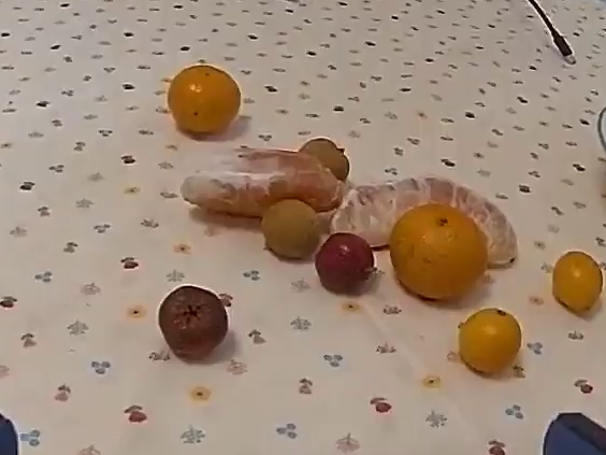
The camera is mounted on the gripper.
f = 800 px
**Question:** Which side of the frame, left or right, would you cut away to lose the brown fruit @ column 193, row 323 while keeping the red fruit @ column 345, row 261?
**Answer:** Left.

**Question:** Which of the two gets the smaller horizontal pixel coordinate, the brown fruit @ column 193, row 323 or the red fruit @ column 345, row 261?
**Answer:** The brown fruit.

